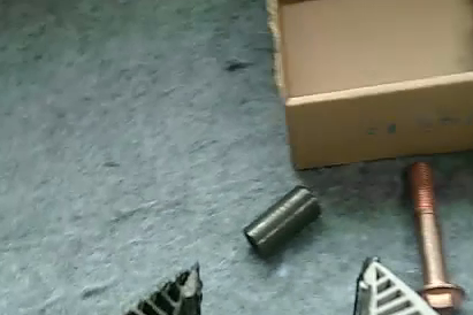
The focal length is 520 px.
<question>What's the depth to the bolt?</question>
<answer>About 222 millimeters</answer>
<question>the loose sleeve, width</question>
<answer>About 17 millimeters</answer>
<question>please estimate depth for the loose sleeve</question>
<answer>About 234 millimeters</answer>
